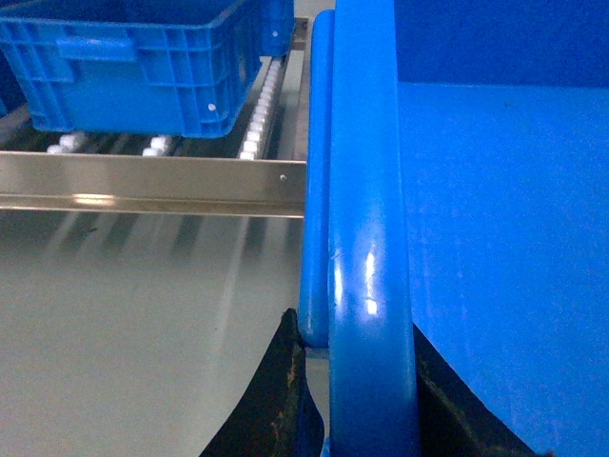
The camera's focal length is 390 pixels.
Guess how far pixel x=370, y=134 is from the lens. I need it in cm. ~8 centimetres
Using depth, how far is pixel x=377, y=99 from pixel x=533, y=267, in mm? ~203 millimetres
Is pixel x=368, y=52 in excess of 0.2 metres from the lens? no
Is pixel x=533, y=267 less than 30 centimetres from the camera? yes
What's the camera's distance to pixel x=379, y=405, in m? ~0.07 metres
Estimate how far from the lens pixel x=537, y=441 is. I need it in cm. ~20 centimetres
